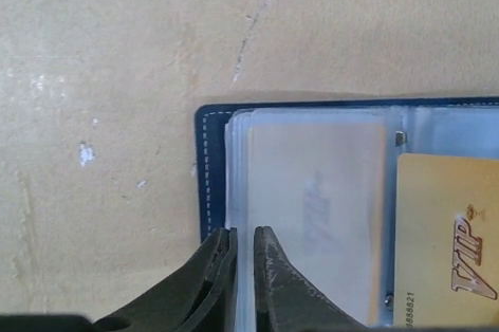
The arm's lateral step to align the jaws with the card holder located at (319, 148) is 2.7cm right.
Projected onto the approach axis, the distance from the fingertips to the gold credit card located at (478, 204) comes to 1.1cm.
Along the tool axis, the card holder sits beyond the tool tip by 3.8cm.
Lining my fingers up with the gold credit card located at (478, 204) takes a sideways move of 7.8cm right.
